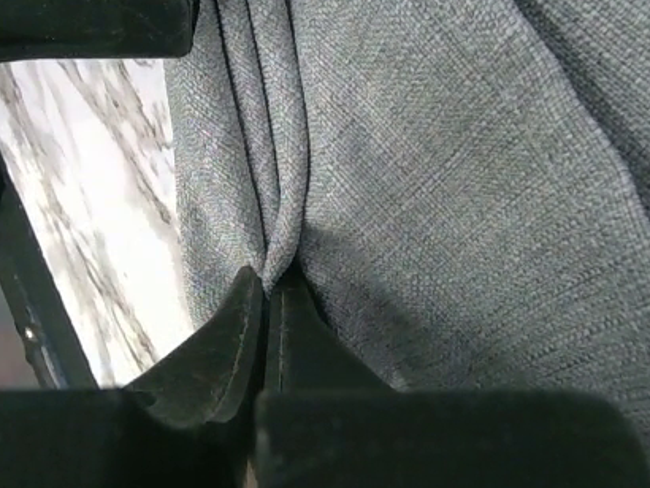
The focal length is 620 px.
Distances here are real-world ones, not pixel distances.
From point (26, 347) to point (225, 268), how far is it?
36.2cm

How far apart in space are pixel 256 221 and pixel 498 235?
61mm

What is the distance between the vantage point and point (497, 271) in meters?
0.110

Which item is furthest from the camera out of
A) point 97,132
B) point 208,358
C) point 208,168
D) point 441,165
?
point 97,132

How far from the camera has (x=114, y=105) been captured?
0.222m

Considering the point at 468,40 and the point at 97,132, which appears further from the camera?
the point at 97,132

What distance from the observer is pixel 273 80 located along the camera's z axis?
5.29 inches

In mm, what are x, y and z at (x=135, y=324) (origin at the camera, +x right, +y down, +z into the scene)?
(-83, 35, 271)

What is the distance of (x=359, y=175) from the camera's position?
0.420 ft

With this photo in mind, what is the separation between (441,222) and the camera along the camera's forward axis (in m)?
0.117

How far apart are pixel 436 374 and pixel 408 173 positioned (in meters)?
0.042

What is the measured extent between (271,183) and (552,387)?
0.239 ft

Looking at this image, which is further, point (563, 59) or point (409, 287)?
point (409, 287)

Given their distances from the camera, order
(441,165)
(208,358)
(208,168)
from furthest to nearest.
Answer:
(208,168) > (441,165) > (208,358)

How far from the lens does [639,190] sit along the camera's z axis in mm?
91

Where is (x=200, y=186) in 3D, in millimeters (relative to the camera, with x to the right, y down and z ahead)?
(-31, -15, 155)

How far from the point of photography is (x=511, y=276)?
10.9 cm

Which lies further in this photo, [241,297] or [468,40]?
[241,297]

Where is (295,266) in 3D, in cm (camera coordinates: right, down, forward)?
(-0.7, 0.5, 15.0)

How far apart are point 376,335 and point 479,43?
0.068 m

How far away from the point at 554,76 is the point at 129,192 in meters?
0.181

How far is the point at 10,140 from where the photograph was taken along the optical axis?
1.145 ft

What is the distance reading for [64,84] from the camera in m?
0.256
